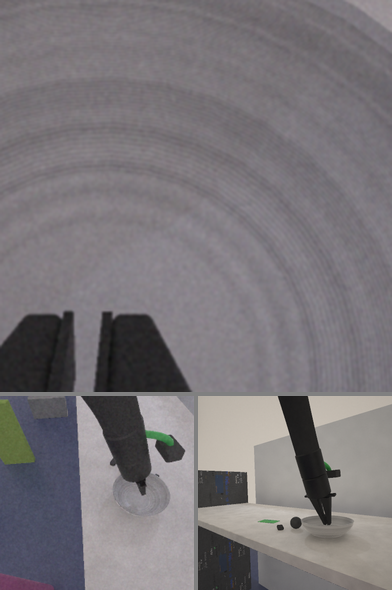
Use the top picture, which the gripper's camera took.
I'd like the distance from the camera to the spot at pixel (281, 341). approximately 17.3 centimeters
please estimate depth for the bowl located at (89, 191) approximately 17.0 centimeters
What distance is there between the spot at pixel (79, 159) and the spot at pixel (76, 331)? approximately 3.7 centimeters
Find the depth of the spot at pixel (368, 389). approximately 16.7 centimeters
